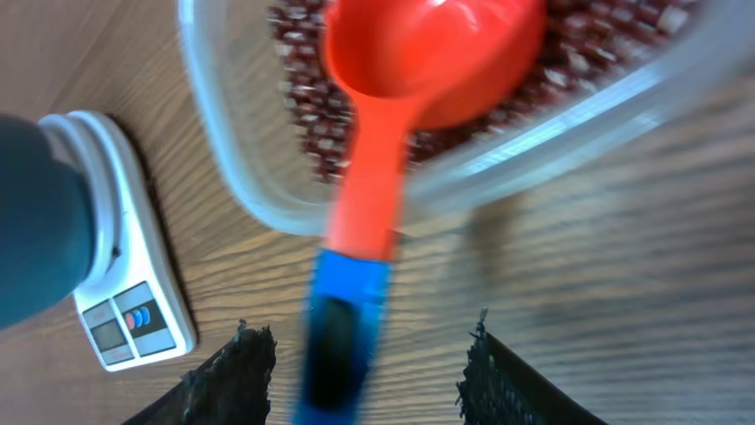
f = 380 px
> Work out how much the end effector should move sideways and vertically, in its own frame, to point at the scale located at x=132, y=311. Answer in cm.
left: 19.5 centimetres / down: 12.8 centimetres
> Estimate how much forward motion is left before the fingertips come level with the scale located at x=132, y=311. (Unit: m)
roughly 0.170 metres
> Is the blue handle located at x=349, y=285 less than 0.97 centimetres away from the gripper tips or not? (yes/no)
no
